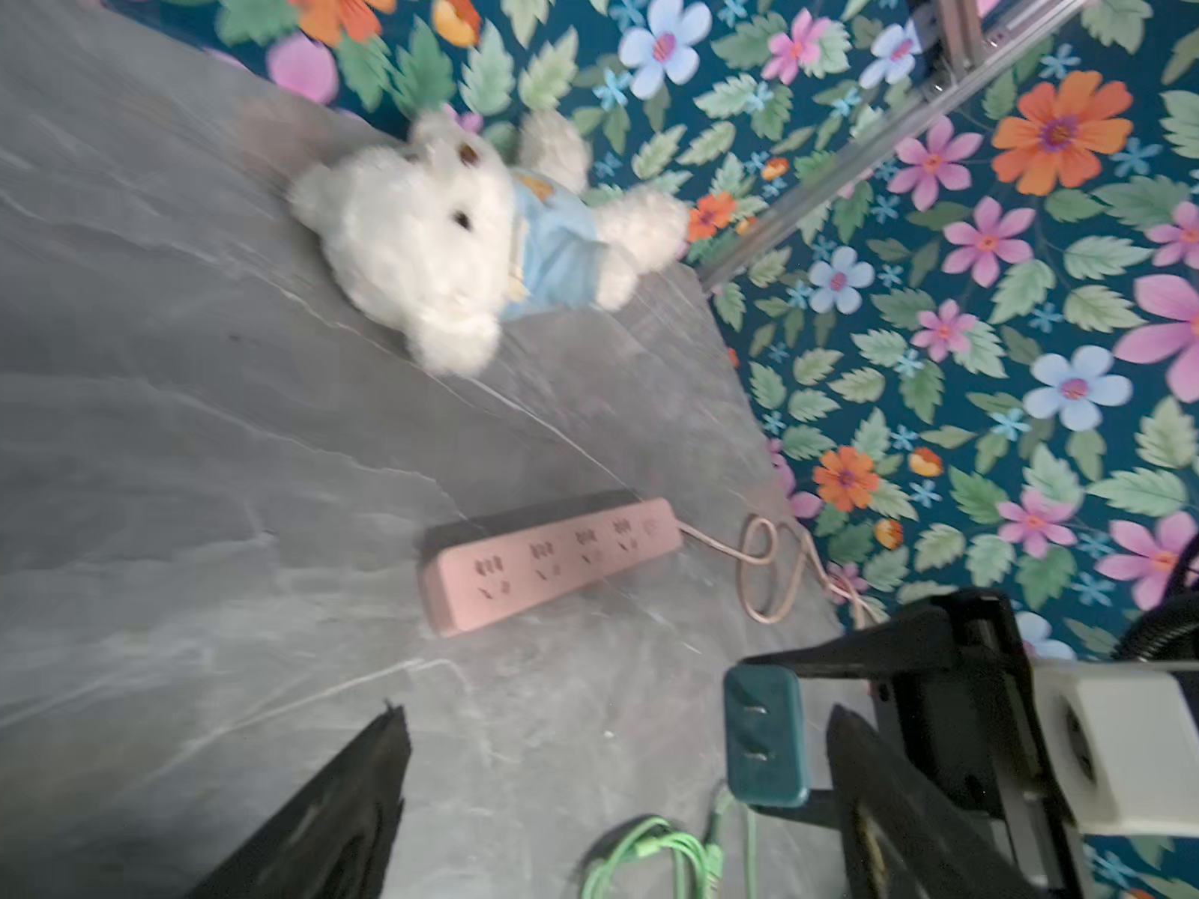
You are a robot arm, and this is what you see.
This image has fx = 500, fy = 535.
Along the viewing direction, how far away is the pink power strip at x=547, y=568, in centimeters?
32.6
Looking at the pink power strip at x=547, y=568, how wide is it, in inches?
1.7
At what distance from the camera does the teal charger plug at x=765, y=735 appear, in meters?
0.173
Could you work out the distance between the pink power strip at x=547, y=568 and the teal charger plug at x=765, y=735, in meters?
0.184
